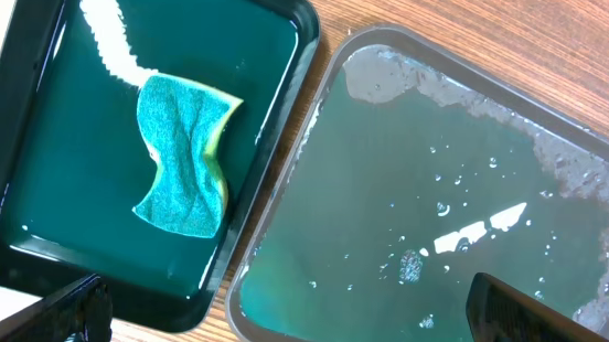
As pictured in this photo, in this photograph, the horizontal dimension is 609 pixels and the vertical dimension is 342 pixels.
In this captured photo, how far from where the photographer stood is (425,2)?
0.298 m

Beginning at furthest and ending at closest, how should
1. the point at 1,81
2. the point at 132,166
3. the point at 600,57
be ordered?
the point at 600,57, the point at 132,166, the point at 1,81

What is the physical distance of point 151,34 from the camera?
26.5cm

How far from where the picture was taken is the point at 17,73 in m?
0.237

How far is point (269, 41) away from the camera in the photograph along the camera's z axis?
28.0cm

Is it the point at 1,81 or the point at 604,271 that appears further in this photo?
the point at 604,271

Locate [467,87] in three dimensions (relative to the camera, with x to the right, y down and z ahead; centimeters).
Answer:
(14.1, -7.2, 31.5)

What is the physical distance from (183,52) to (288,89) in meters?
0.086

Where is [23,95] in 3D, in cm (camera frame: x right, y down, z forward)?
(-20.5, -5.5, 24.9)

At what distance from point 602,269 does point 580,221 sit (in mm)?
64

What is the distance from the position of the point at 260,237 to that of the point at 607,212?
0.343m

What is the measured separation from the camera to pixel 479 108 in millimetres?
321

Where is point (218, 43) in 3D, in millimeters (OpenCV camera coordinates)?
(-67, -99, 274)

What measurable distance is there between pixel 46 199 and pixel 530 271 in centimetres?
44.6

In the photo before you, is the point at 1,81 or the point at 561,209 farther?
the point at 561,209

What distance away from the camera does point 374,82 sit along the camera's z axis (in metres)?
0.301

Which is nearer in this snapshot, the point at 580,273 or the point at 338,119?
the point at 338,119

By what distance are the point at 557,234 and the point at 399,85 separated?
8.79 inches

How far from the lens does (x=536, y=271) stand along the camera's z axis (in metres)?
0.367

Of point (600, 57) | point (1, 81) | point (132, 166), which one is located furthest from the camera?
point (600, 57)

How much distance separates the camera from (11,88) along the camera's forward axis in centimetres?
23.7

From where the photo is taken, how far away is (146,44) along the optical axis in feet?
0.871

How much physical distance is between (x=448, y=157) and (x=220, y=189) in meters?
0.202
